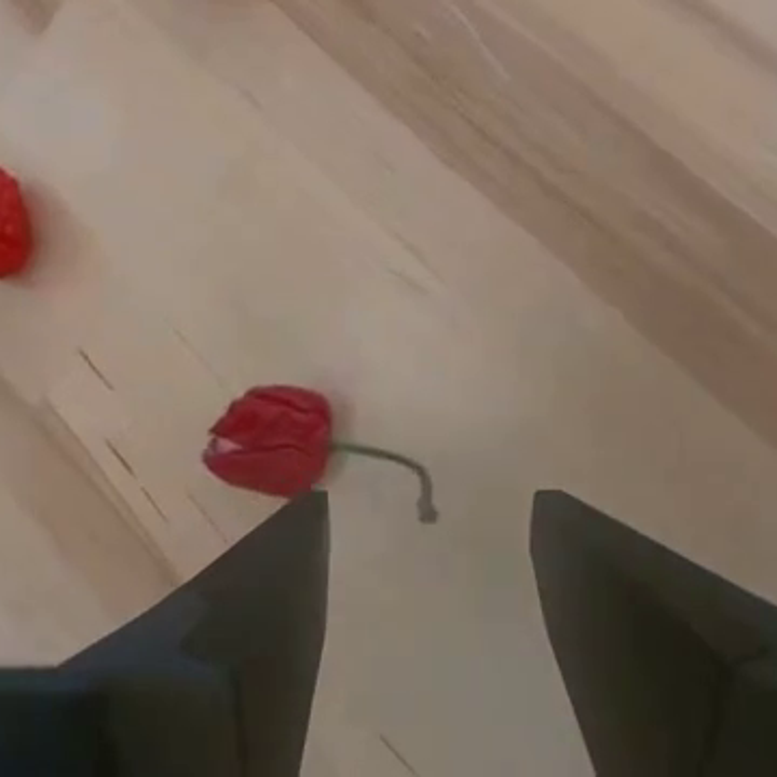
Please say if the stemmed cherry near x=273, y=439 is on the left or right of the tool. left
